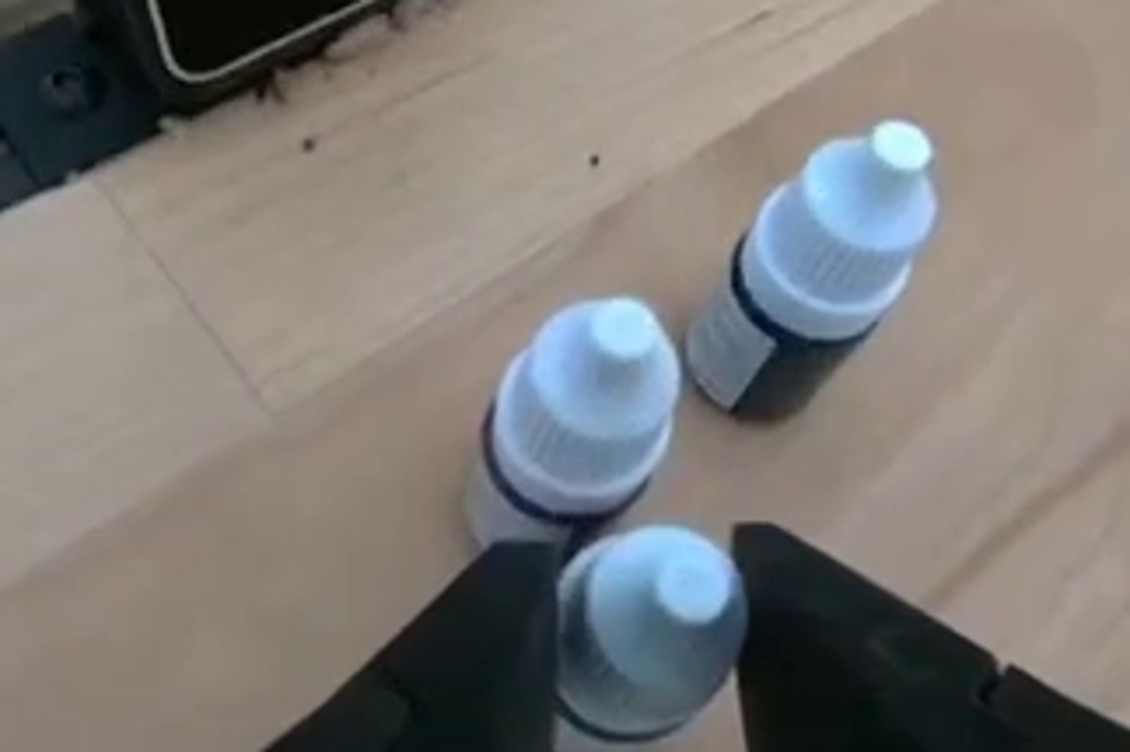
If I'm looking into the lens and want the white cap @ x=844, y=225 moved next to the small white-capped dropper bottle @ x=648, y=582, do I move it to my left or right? right
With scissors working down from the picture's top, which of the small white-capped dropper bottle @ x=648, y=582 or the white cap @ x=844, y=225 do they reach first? the white cap
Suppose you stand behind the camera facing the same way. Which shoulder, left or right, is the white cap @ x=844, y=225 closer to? right
